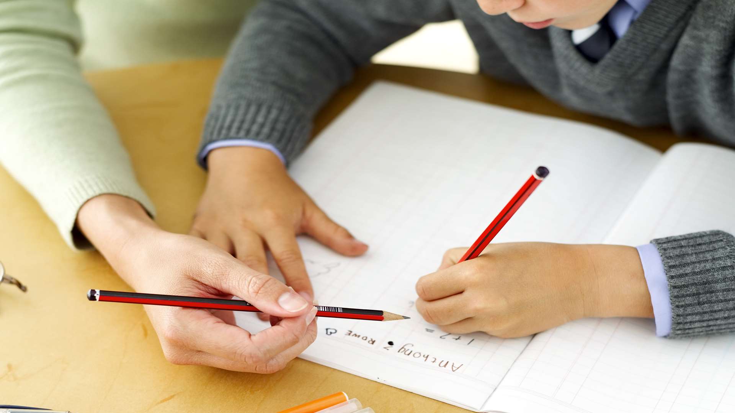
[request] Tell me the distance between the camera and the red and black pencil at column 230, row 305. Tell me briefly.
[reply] Approximately 545 mm.
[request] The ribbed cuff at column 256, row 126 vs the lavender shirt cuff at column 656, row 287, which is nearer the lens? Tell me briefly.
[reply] The closer one is the lavender shirt cuff.
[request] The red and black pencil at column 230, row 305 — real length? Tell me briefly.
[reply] Best guess, 172 mm.
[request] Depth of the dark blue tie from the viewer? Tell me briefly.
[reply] 702 mm, roughly.
